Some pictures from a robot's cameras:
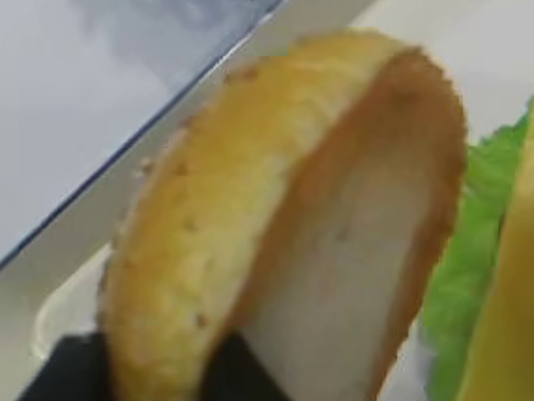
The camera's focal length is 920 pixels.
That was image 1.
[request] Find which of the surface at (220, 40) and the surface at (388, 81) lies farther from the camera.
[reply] the surface at (220, 40)
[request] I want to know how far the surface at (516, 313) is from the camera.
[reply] about 0.21 m
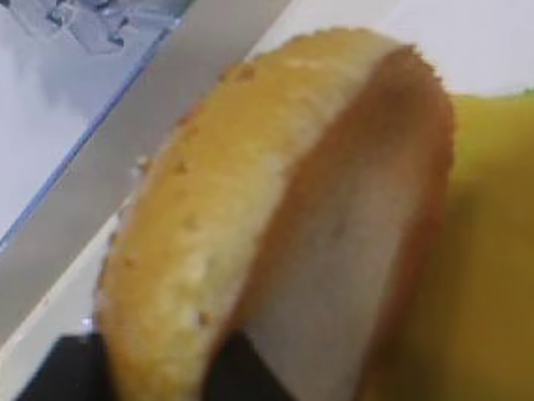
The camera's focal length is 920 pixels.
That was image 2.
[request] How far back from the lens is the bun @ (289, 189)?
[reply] about 0.11 m
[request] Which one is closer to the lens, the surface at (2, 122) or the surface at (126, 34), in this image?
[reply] the surface at (126, 34)
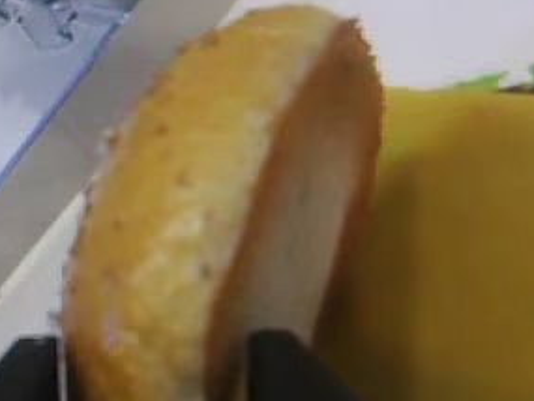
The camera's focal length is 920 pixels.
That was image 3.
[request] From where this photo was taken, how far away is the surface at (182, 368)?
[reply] about 0.10 m
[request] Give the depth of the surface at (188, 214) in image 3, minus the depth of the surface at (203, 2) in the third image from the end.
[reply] -0.22 m
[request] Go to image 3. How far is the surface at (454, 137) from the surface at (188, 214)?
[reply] about 0.08 m
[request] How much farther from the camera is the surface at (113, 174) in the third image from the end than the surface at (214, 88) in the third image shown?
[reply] 0.19 m
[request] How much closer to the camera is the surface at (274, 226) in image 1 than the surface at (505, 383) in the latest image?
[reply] 0.05 m
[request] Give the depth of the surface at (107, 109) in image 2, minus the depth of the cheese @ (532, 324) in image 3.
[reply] 0.11 m
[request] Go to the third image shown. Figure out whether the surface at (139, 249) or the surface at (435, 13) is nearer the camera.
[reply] the surface at (139, 249)
